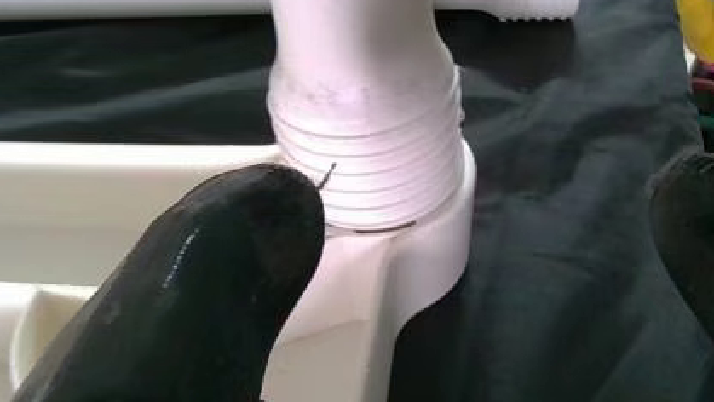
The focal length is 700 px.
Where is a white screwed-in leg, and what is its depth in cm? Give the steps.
Pixel: (365, 99)
Opposite edges: (279, 40), (433, 25)
Span in the image = √((433 - 279)² + (40 - 25)²) = 155 px
Physical span ≈ 4.2 cm
Depth = focal length · physical span / span in the image = 700 · 4.2 / 155 = 19.0 cm
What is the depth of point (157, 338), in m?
0.06
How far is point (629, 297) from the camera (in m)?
0.24
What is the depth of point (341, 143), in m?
0.19
